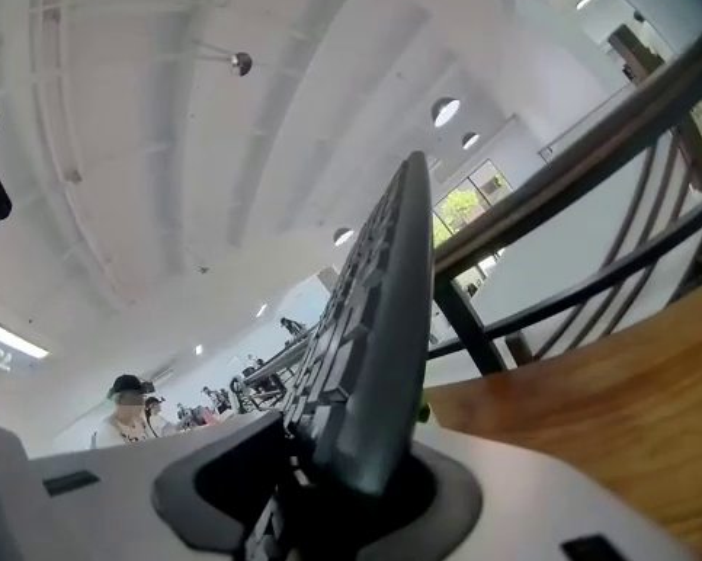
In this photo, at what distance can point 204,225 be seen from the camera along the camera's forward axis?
3.114 m

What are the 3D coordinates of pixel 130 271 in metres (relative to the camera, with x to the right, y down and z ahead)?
(-3.314, -0.254, 2.349)

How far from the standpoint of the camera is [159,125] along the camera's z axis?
59.68 inches

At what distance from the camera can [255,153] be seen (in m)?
2.876

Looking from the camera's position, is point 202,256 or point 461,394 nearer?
point 461,394

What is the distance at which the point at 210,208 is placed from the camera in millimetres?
2961

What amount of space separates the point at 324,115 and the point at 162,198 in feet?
9.017

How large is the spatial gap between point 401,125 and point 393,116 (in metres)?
0.371

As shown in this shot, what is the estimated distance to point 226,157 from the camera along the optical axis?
8.366 ft

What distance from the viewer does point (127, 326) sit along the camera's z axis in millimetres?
2696

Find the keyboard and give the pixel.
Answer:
(382, 329)

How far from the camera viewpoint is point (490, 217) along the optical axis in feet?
1.255

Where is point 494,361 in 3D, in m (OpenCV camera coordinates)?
(0.343, 0.177, 0.461)

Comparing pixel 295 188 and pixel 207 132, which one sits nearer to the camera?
pixel 207 132

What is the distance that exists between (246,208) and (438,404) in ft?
13.504

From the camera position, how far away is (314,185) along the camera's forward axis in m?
4.485

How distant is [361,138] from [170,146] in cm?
347.6
